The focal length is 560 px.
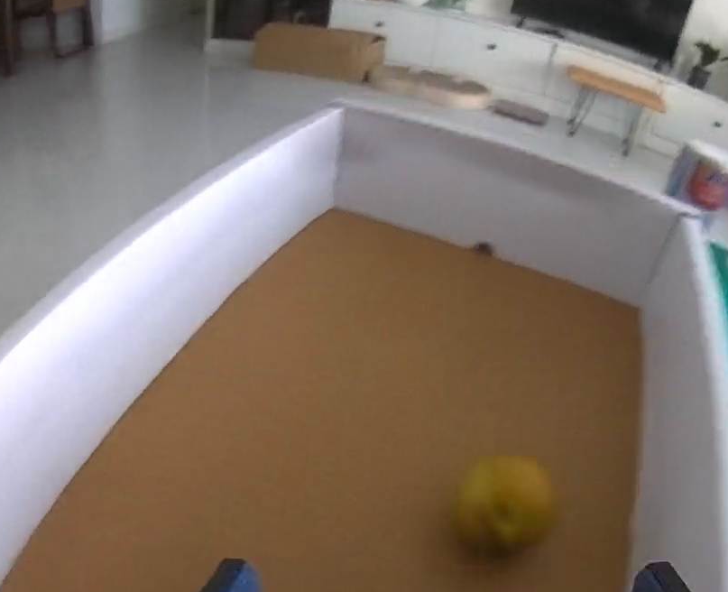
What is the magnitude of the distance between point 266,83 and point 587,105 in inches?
61.05

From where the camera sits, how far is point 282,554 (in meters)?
0.234

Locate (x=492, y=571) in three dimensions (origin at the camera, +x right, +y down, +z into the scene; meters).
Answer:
(0.059, 0.128, 0.233)

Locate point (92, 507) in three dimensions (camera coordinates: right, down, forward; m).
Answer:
(-0.140, 0.097, 0.242)

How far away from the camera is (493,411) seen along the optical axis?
31.7 centimetres

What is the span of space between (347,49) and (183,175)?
1196 millimetres

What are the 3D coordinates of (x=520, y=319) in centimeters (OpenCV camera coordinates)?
(11.3, 1.5, 39.1)

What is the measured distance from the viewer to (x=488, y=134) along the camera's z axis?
0.413 metres

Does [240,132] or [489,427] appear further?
[240,132]

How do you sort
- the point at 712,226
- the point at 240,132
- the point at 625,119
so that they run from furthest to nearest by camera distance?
the point at 625,119
the point at 240,132
the point at 712,226

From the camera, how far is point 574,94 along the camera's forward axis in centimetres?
254.1

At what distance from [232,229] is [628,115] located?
265.8 centimetres

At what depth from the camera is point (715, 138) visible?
91.83 inches

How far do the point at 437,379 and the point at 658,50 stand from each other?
2.804m

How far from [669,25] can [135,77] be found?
2.729 m

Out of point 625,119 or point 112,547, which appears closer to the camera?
point 112,547

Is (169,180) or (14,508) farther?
(169,180)

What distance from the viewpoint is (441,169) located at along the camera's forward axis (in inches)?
16.94

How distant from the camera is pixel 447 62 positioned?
8.882 ft

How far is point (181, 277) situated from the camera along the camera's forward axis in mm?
319

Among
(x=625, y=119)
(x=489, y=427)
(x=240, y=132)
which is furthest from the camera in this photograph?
(x=625, y=119)

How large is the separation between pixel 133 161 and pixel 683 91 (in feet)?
7.982

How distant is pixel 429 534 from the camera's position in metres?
0.248
